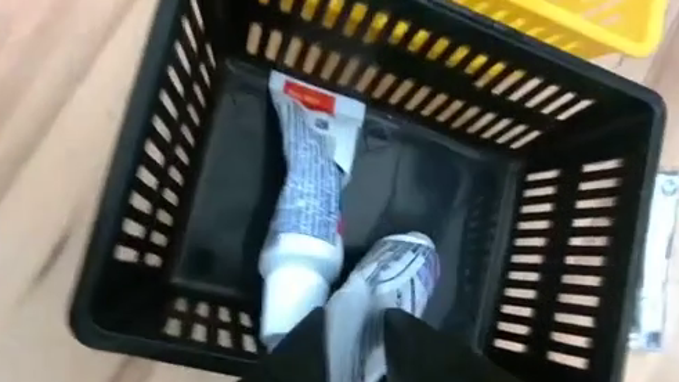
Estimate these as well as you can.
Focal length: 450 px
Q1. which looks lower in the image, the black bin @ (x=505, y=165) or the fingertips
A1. the fingertips

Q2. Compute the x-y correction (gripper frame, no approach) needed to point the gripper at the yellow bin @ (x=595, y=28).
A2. 2.9 inches to the right, 2.9 inches up

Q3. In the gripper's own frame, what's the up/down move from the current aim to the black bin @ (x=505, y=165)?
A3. 1.0 inches up

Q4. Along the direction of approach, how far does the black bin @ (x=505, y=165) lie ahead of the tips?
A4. 3.7 inches

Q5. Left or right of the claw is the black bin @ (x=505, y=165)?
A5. right

